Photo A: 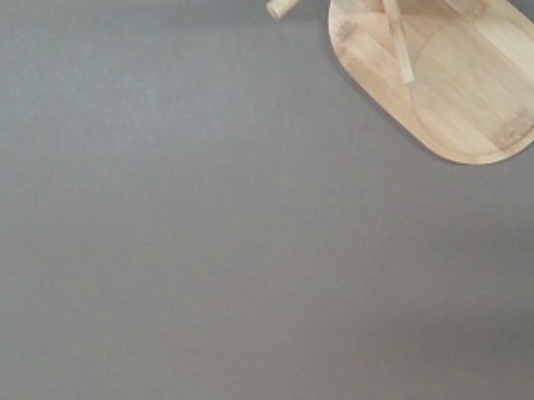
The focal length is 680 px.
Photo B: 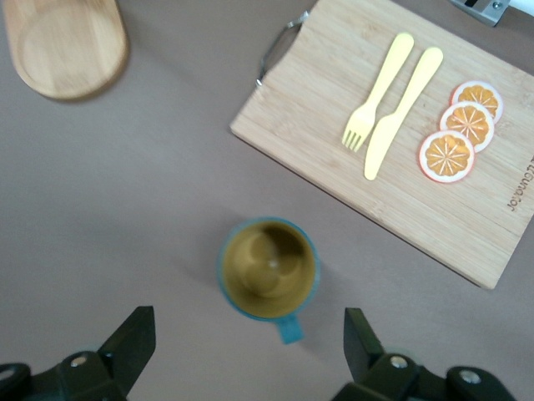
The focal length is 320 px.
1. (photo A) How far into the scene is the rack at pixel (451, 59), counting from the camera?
about 587 mm
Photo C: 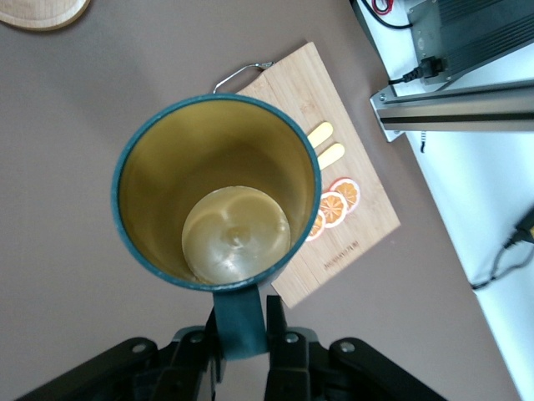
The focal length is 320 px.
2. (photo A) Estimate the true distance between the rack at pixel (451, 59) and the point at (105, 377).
about 436 mm
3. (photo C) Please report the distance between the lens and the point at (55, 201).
about 407 mm
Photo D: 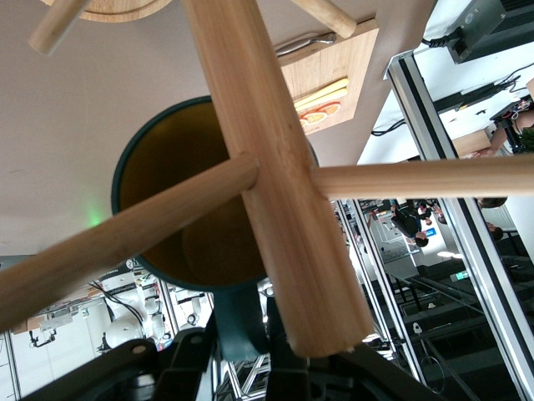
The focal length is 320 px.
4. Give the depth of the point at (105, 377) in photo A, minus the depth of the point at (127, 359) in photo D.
546 mm
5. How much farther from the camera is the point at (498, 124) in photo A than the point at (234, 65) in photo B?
192 mm
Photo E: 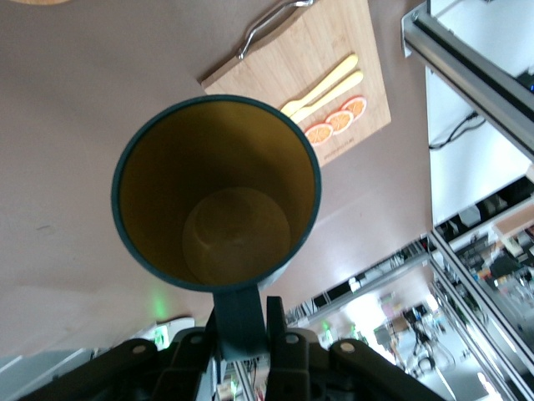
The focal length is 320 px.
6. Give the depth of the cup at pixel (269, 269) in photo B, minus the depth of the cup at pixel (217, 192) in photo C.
181 mm
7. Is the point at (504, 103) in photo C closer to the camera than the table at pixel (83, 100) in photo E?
yes
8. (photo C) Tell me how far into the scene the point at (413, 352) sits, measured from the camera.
about 662 mm
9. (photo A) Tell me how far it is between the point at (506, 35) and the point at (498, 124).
about 76 mm
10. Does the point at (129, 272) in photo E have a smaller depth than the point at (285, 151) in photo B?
no
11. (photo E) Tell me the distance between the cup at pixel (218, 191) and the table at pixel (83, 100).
about 298 mm
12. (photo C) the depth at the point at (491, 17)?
about 482 mm
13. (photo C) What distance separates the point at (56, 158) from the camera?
about 397 mm
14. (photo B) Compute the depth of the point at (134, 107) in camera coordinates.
about 387 mm
